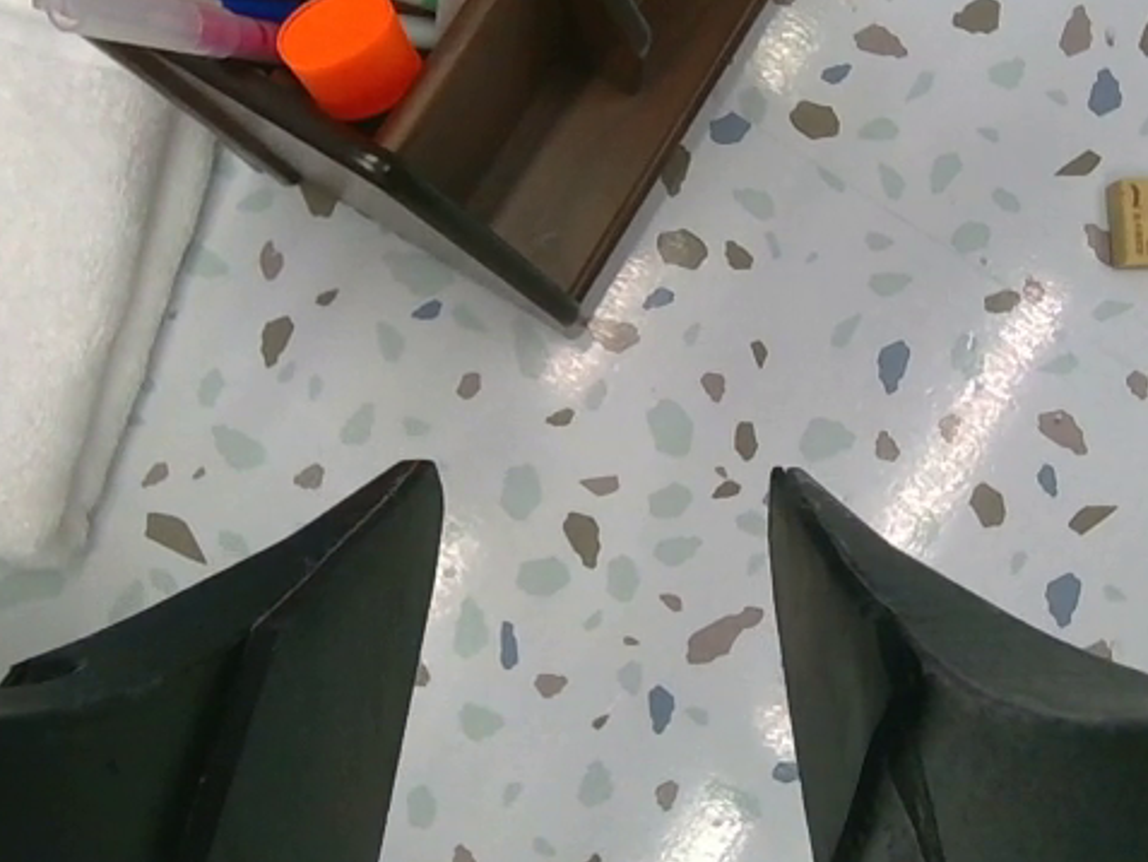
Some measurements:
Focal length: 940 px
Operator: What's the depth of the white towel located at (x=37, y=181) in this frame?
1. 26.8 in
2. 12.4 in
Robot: 2.
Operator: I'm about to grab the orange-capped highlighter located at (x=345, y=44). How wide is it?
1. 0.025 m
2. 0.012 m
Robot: 1.
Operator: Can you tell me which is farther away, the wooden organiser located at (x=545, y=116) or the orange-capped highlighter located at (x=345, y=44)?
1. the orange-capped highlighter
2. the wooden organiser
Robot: 2.
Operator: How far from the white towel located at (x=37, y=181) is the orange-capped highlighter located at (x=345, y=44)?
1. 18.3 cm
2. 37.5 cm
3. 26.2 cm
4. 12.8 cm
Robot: 1.
